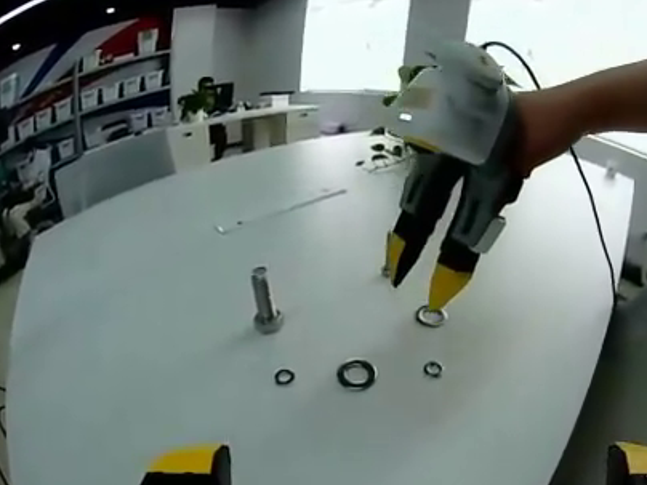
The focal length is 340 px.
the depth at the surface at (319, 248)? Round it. Approx. 50 centimetres
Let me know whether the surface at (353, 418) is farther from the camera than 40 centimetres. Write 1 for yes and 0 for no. 0
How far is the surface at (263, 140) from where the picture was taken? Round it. Approx. 341 centimetres
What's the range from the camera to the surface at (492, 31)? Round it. Approx. 224 centimetres
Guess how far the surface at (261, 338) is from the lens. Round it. Approx. 33 centimetres
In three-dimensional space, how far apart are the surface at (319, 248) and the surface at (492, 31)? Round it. Approx. 287 centimetres
